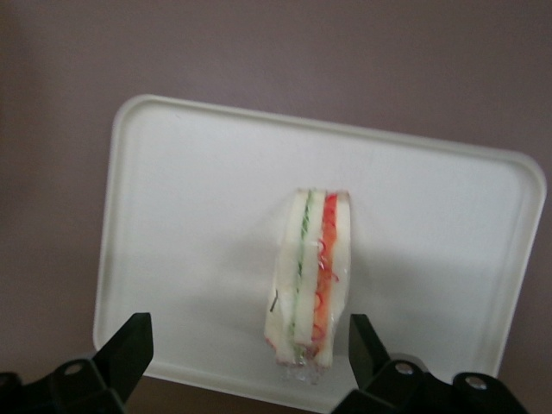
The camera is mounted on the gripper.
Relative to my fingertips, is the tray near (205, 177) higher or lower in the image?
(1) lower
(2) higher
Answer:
2
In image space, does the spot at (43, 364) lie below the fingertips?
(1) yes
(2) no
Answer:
1
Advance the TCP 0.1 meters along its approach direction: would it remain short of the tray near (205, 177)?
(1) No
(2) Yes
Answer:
2
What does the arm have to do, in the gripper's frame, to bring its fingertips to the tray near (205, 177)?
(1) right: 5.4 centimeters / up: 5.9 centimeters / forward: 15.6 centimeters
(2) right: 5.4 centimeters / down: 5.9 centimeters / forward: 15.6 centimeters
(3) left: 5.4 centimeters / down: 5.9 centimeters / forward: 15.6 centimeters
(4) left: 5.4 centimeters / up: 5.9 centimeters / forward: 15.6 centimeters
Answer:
4
